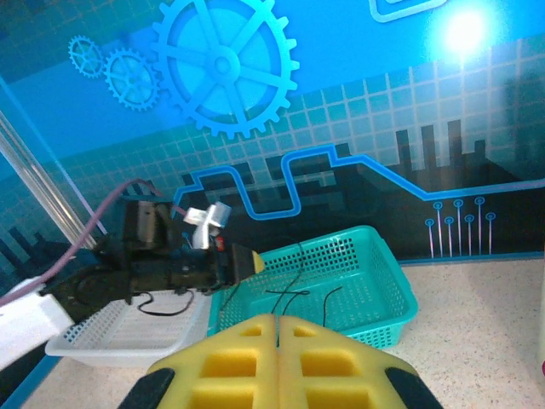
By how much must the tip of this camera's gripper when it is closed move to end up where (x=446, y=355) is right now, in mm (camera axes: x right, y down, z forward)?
(278, 204, 440)

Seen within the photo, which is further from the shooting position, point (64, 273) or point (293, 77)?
point (293, 77)

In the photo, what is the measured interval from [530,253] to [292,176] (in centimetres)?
50.1

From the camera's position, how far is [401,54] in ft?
1.76

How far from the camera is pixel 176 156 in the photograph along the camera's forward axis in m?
0.76

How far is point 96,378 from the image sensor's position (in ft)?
2.36

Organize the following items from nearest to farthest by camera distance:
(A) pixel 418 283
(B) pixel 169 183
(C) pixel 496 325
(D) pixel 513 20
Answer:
(D) pixel 513 20 → (C) pixel 496 325 → (A) pixel 418 283 → (B) pixel 169 183

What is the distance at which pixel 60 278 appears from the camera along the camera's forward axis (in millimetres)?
361

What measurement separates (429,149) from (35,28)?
0.81 m

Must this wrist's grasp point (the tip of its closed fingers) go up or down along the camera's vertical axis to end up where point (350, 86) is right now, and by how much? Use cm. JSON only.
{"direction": "up", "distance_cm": 24.8}

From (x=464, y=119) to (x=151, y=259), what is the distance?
54.7 centimetres

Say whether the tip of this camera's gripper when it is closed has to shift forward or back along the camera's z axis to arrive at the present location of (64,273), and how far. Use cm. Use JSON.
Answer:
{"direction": "forward", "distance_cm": 27.3}

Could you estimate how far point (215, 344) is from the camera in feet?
0.24

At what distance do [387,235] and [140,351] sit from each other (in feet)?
1.79

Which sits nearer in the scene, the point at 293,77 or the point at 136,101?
the point at 293,77

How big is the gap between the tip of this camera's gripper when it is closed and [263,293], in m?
0.69

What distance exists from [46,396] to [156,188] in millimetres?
514

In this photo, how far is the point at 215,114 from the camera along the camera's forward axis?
2.218 ft

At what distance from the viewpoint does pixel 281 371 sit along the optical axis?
0.06 m

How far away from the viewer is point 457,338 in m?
0.55

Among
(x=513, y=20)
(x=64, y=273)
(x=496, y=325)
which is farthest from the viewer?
(x=496, y=325)

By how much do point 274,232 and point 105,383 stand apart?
1.604 ft

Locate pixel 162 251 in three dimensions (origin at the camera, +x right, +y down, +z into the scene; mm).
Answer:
(-143, 56, 426)

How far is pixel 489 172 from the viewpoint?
23.71 inches

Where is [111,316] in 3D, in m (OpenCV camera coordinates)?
(-0.412, 0.275, 0.838)

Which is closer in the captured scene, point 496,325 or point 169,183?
point 496,325

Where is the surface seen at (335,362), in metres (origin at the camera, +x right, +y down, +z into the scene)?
(0.013, 0.034, 0.072)
